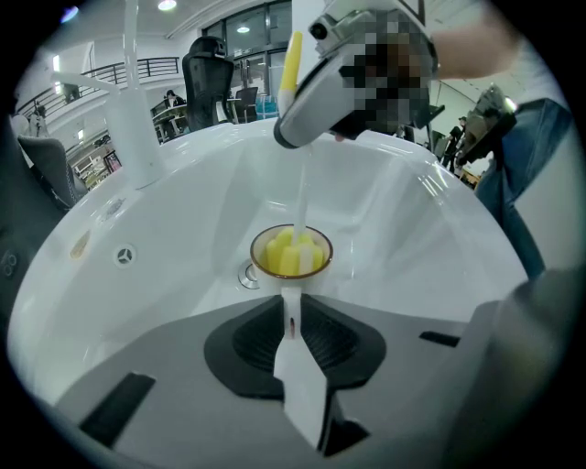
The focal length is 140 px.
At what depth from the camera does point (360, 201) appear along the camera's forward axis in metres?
0.28

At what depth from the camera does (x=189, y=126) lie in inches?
26.88

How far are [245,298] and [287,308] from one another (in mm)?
128

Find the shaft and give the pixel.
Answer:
(298, 197)

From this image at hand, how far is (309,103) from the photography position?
0.219ft

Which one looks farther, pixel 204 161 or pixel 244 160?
pixel 244 160

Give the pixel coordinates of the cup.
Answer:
(320, 242)

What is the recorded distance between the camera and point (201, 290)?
188mm

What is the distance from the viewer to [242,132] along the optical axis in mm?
256

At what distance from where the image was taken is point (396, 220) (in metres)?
0.20

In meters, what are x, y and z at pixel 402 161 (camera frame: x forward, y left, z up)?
(0.206, -0.212, 0.132)

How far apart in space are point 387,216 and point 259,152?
0.905ft

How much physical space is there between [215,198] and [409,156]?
1.216 ft

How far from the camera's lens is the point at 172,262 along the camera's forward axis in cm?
14.8

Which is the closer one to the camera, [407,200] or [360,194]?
[407,200]

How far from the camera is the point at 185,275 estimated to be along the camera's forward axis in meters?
0.17

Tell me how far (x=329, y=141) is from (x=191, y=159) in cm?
23.9

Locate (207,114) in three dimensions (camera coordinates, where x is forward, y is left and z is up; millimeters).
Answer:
(721, 611, 845)
